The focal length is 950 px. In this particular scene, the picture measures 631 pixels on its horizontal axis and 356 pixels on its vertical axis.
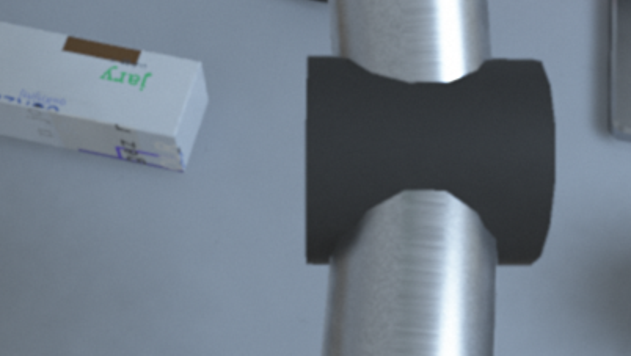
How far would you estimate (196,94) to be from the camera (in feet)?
1.594

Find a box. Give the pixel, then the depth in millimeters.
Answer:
(7, 79), 475 millimeters

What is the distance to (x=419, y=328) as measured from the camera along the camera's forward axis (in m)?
0.237

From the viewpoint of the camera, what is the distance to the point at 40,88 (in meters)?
0.473

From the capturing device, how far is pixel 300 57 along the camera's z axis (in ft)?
1.726
